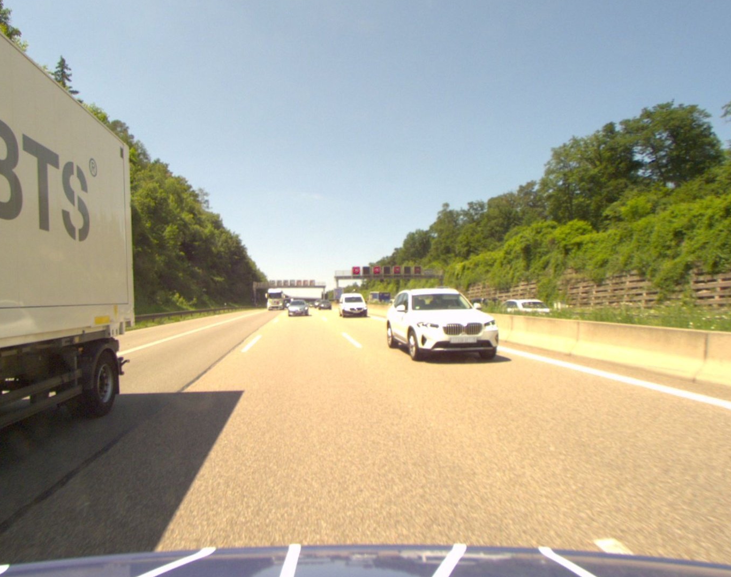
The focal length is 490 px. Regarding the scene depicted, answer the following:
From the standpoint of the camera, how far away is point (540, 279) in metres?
63.9

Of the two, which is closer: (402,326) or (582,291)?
(402,326)

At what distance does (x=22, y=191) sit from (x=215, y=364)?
8197mm

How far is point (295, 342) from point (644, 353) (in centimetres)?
1089

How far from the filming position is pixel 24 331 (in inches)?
166

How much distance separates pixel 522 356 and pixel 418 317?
2767mm

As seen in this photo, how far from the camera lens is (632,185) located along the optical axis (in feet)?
285

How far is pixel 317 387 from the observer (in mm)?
8940

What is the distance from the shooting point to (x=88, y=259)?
5728mm

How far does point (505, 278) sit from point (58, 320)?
2831 inches

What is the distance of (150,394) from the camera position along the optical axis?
831 centimetres

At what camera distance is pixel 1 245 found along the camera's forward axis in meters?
3.92

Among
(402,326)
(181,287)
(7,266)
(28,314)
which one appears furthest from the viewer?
(181,287)

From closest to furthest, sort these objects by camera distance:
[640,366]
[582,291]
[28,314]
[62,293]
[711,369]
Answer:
[28,314] < [62,293] < [711,369] < [640,366] < [582,291]

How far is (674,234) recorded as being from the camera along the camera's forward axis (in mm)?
43526

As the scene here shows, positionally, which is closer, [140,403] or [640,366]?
[140,403]

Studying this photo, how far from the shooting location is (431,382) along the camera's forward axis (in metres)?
9.31

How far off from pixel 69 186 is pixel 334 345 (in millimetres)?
11537

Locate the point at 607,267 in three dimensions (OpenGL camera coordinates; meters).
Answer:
(22.68, 1.93, -51.35)

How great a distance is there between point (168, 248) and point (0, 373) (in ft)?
209

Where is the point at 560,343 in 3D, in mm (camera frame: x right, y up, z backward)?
(4572, -1359, -12659)

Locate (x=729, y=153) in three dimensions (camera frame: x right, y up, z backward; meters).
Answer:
(50.08, 18.79, -78.09)
